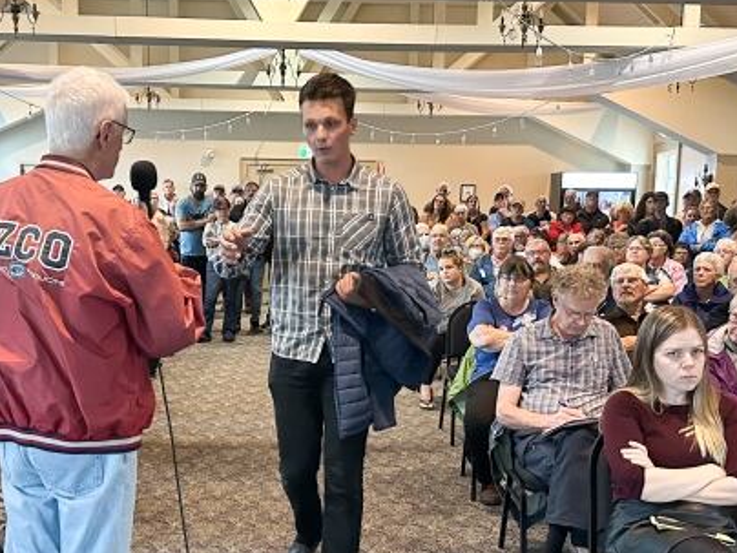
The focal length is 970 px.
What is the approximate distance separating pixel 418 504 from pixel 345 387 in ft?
5.37

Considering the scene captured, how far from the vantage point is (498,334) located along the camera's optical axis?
3.96 m

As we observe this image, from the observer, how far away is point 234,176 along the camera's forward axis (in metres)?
18.5

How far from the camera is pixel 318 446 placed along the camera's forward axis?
2.74 metres

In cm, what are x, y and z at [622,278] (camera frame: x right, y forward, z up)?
(108, 417, -1)

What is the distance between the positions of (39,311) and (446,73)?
8.16 m

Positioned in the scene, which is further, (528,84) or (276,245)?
(528,84)

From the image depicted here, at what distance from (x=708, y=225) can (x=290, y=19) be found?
4.36 meters

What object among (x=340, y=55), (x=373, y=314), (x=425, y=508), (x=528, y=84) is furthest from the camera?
(x=340, y=55)

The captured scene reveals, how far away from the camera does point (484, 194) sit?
1896 cm

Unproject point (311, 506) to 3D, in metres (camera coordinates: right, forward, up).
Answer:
(-0.18, 2.96, -0.71)

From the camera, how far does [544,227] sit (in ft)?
36.6

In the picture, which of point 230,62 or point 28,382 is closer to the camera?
point 28,382

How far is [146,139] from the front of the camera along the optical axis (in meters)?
18.2

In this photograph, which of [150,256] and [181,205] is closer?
[150,256]

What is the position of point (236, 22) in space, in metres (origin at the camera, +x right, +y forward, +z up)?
(-1.28, 9.51, 2.44)

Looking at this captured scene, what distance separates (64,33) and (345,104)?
25.2 ft

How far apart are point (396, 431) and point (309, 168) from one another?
9.11ft

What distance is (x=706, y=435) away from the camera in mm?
2370

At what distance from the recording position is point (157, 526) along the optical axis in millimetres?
3610

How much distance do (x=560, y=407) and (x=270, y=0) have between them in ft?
24.4

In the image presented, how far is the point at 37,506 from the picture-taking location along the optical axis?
1.83m

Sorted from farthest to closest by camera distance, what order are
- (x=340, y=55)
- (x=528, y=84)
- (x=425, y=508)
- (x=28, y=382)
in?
(x=340, y=55)
(x=528, y=84)
(x=425, y=508)
(x=28, y=382)
